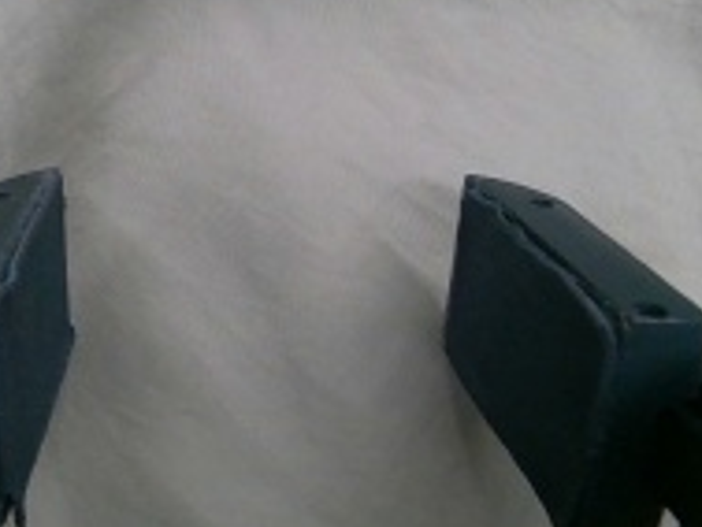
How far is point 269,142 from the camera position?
0.380 feet

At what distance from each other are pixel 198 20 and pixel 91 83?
0.023 meters

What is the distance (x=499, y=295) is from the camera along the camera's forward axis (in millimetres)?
92

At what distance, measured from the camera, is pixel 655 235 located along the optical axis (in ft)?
0.372

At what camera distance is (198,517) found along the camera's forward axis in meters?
0.093

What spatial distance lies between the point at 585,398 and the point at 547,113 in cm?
6.0

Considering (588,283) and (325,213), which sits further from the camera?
(325,213)

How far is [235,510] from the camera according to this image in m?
0.093

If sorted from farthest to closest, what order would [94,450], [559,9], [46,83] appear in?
[559,9] > [46,83] > [94,450]

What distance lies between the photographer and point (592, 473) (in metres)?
0.078

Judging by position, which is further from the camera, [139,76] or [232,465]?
[139,76]

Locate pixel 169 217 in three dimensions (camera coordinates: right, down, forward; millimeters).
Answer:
(-25, -6, 109)

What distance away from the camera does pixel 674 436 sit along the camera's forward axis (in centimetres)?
7.5

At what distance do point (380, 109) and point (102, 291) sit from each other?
0.050 metres

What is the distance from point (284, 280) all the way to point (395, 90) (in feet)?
0.126

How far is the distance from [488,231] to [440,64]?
0.147 feet

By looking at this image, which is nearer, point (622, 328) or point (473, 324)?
point (622, 328)

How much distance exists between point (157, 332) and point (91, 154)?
0.032 metres

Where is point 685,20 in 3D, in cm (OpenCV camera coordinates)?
(5.3, -3.9, 13.9)

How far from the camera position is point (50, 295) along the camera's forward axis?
8.5cm

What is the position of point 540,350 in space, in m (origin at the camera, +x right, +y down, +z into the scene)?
(0.018, 0.008, 0.084)

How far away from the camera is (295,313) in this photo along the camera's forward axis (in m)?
0.103

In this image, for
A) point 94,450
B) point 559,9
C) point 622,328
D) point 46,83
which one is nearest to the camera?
point 622,328
